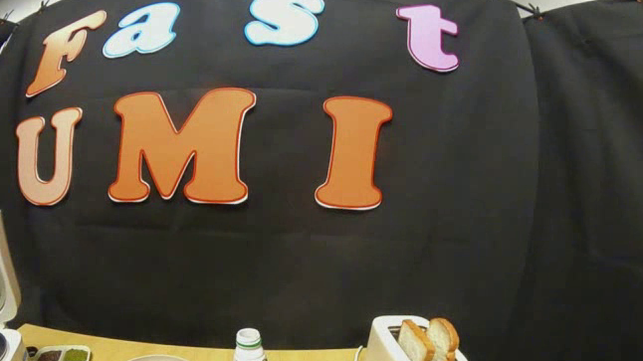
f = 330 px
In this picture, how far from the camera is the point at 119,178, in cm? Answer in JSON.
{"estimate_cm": 66.4}
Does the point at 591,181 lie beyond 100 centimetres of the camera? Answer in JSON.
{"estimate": false}
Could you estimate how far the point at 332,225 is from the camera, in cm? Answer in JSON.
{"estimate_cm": 73.3}
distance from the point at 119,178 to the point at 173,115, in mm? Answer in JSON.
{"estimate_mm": 210}
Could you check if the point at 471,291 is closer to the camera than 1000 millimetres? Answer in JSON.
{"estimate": true}
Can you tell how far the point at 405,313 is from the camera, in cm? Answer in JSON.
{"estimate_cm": 76.0}
